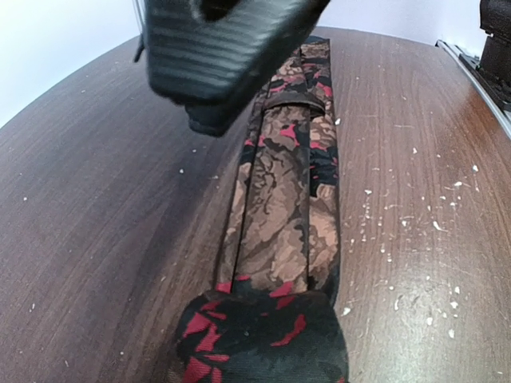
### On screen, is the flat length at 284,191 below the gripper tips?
No.

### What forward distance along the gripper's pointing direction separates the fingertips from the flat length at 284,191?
6.4 cm.

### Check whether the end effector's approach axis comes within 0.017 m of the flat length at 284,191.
No.

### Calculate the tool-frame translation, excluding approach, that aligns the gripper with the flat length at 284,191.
Right 1.0 cm; up 3.3 cm.

